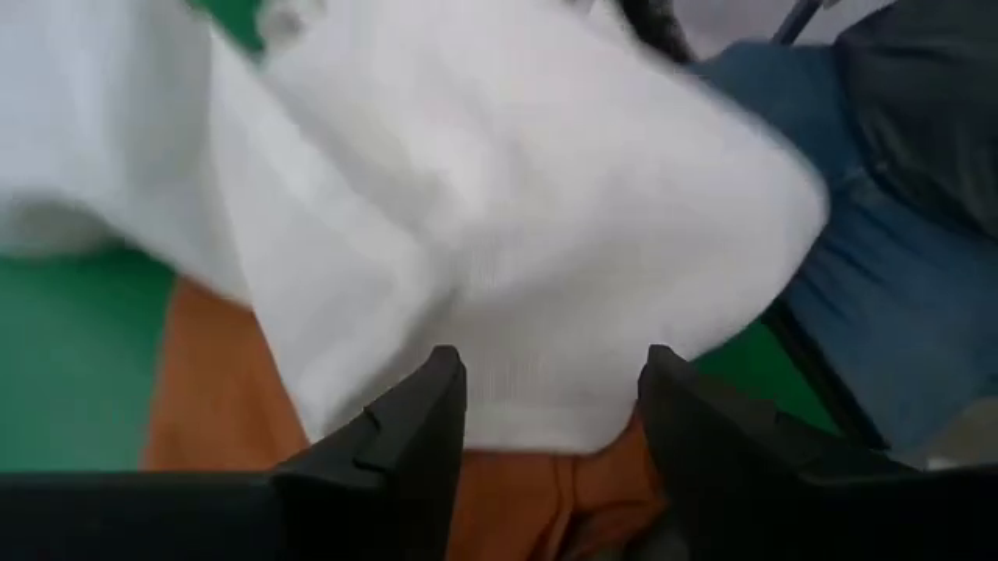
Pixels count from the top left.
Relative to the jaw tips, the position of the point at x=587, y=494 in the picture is lower.
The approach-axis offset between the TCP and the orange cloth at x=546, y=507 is 2.3 centimeters.
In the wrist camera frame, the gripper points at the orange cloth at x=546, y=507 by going down.
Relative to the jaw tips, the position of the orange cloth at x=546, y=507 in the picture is lower.
